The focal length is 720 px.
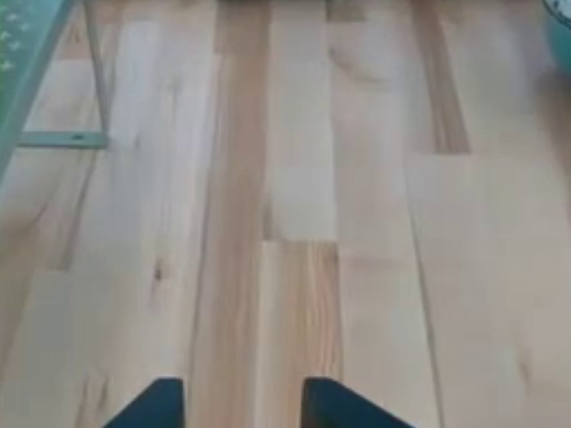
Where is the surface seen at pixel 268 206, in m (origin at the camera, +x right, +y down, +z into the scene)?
(-0.012, -0.004, 0.448)

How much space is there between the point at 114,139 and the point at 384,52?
214 mm

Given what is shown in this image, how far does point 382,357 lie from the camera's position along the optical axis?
0.374 m

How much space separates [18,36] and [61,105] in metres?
0.188

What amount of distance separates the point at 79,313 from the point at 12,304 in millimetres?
39

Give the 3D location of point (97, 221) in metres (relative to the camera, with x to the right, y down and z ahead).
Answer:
(-0.116, 0.005, 0.433)

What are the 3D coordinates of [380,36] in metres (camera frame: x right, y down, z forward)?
(0.069, -0.133, 0.580)

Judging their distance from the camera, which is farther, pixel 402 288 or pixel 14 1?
pixel 402 288

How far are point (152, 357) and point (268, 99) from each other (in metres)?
0.225

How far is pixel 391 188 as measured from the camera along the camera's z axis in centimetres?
46.3

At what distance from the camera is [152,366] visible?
14.29 inches

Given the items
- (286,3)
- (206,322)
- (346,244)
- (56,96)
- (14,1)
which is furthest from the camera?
(286,3)

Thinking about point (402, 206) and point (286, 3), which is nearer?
point (402, 206)

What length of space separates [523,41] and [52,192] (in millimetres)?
363

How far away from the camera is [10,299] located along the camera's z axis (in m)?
0.388

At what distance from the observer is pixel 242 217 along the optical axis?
44.1 cm

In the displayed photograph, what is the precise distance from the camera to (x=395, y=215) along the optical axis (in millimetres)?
446

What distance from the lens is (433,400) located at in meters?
0.359

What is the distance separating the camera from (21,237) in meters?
0.422

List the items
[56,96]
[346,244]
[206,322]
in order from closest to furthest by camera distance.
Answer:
[206,322]
[346,244]
[56,96]

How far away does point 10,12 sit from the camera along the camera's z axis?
0.344 metres

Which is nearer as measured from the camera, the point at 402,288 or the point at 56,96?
the point at 402,288

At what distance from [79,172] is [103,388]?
0.167 metres
